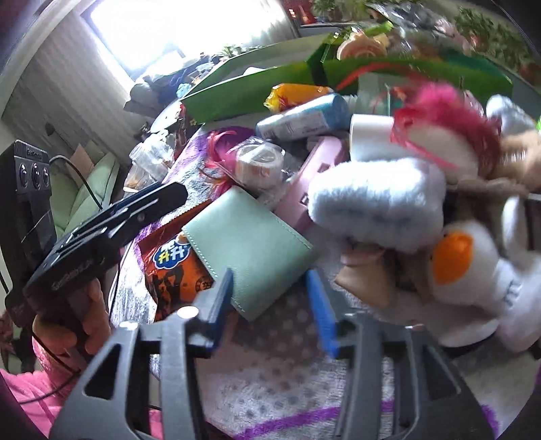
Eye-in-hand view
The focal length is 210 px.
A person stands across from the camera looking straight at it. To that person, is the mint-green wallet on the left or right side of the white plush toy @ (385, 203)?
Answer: Right
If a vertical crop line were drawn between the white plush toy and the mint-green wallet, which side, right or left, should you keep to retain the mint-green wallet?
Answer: Left
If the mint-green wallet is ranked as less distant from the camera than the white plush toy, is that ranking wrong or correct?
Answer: Wrong
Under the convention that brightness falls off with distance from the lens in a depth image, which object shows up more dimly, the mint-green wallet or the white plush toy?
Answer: The mint-green wallet
